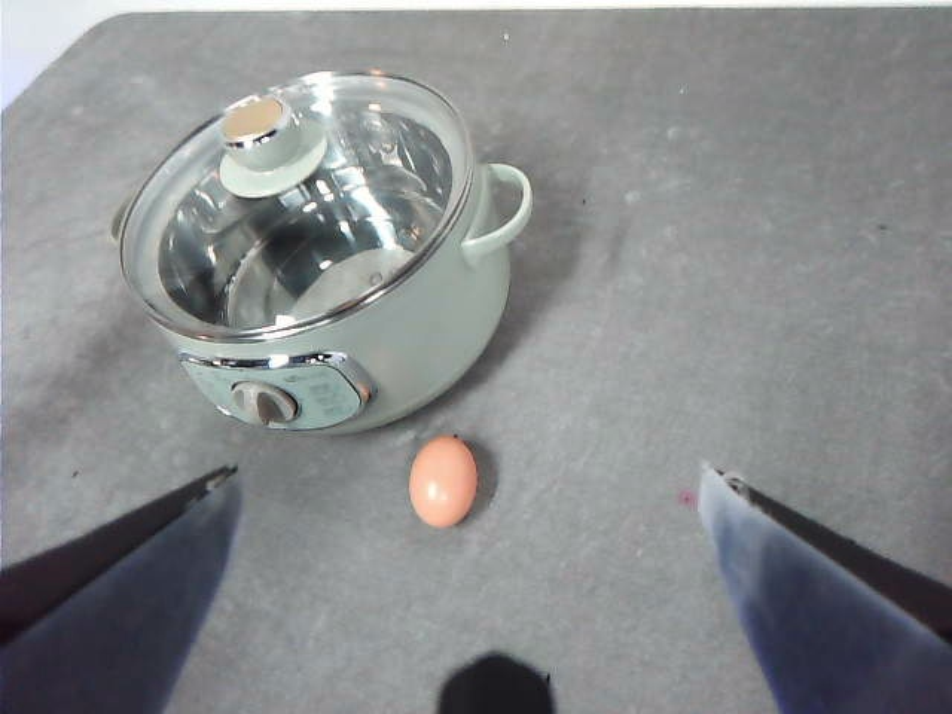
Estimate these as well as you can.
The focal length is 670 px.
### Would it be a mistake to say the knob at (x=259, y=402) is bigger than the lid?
Yes.

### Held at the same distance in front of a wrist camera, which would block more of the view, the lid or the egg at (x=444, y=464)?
The lid.

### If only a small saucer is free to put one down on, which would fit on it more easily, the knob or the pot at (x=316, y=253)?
The knob.

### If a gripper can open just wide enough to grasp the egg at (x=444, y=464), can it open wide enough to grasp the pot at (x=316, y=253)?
No.

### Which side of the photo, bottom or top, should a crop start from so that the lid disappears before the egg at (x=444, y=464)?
Top.

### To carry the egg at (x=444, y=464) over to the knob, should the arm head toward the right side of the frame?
No.

